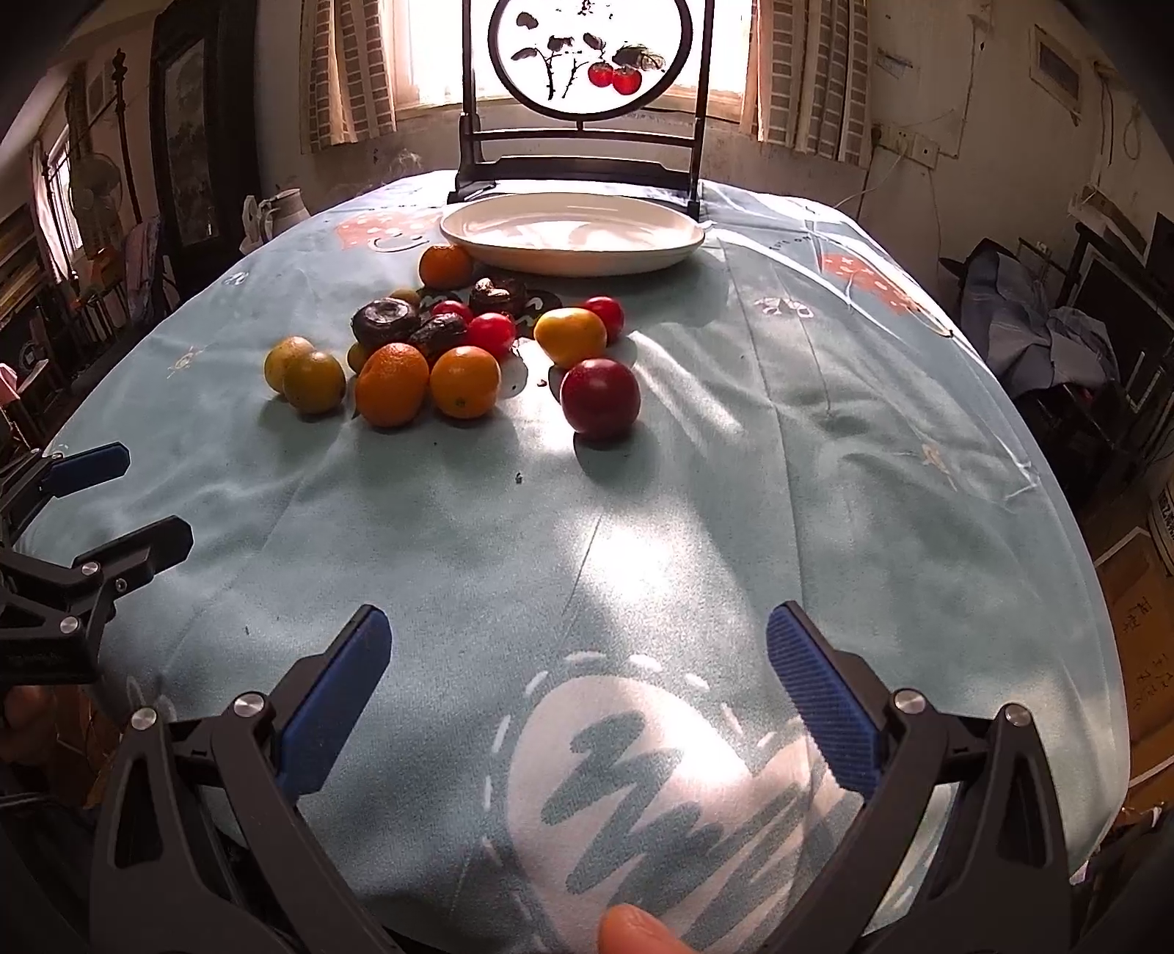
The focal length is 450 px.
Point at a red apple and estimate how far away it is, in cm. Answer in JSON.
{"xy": [601, 392], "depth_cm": 20.8}
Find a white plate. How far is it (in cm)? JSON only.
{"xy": [540, 233], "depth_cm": 42.4}
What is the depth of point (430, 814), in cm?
9.8
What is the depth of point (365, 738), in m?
0.113
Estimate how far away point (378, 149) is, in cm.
105.0
